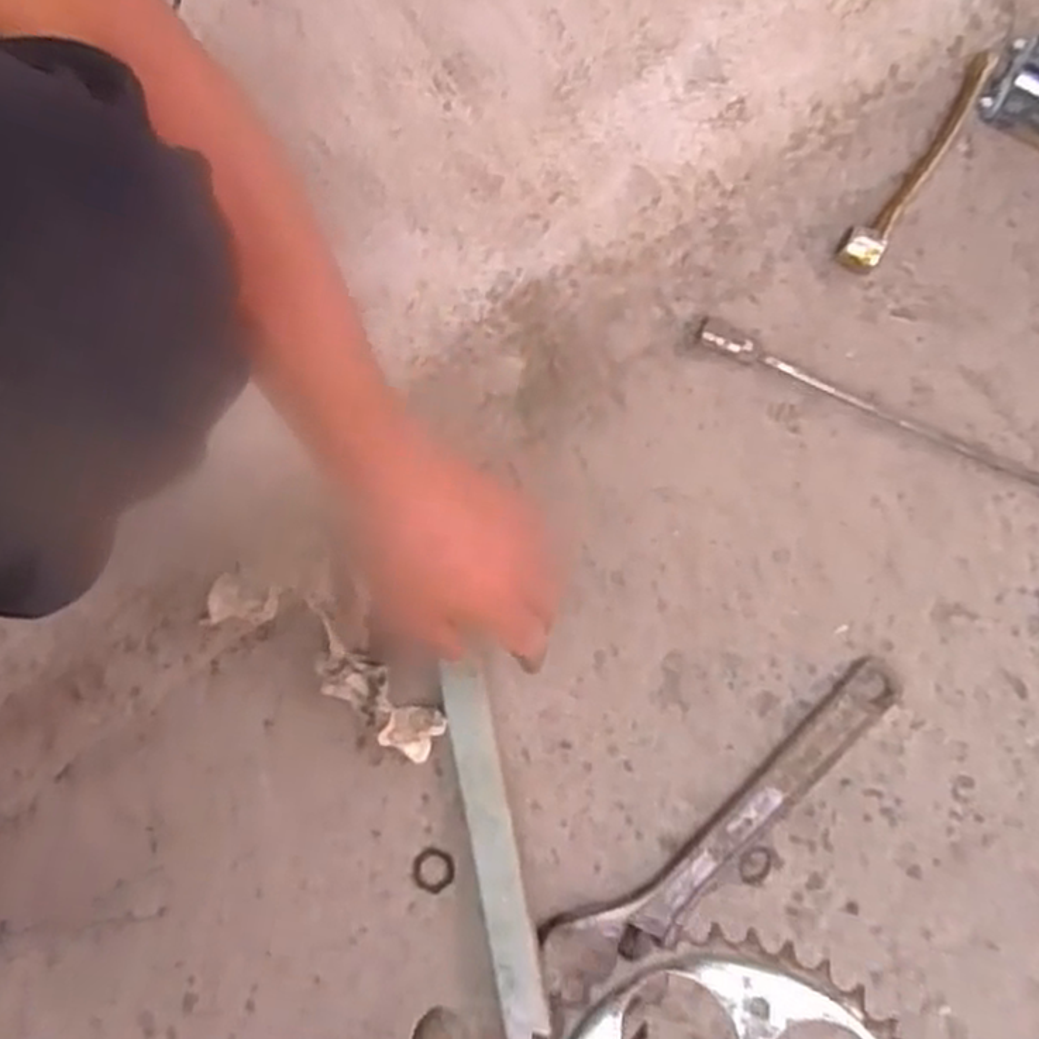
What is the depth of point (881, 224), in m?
0.70
